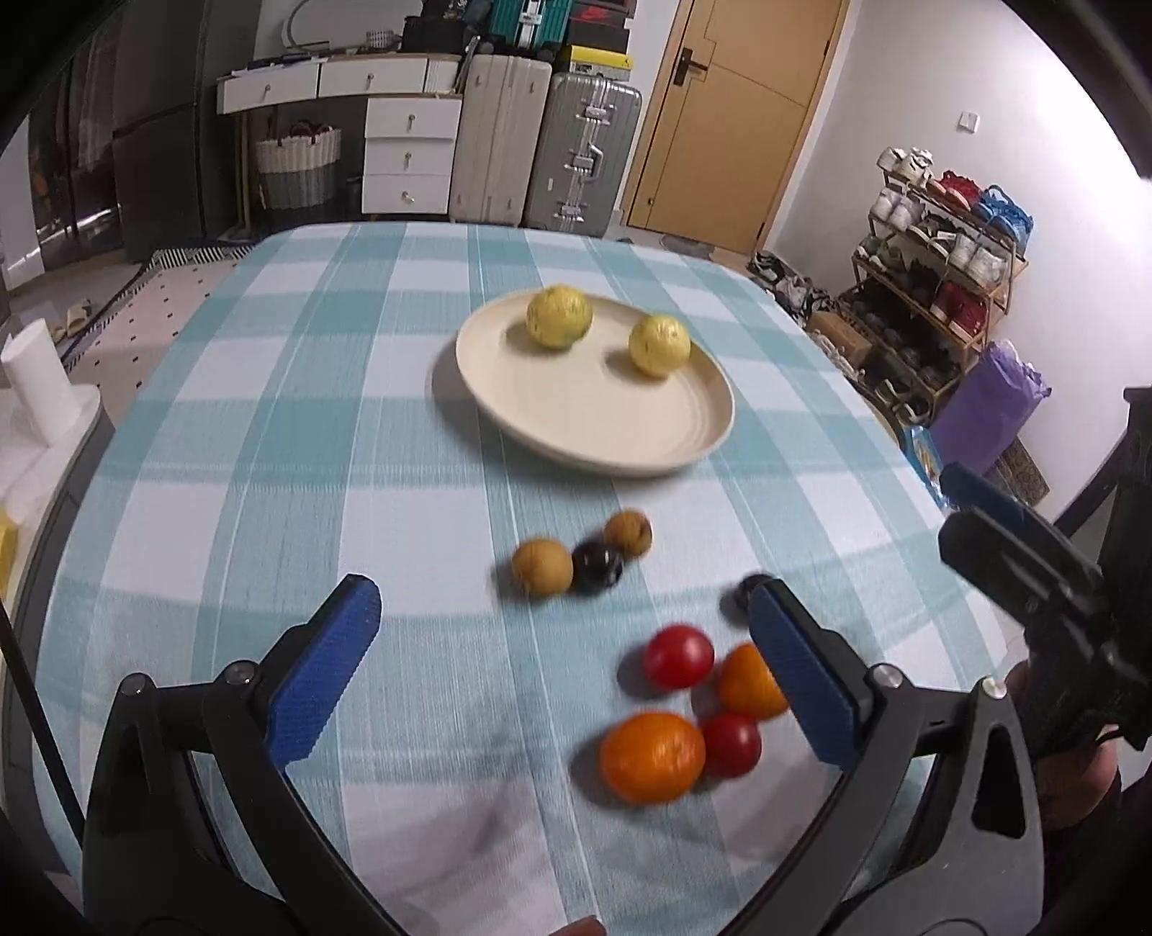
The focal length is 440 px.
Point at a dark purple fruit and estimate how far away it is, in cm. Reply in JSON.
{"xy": [597, 566], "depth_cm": 20.4}
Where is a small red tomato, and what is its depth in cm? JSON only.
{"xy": [731, 745], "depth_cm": 14.6}
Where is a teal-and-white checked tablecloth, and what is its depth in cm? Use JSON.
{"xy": [302, 402], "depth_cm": 25.8}
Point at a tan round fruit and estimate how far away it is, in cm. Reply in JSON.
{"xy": [542, 568], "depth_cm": 19.2}
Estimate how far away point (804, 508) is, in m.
0.290
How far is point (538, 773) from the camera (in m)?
0.148
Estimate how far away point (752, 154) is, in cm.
195.6
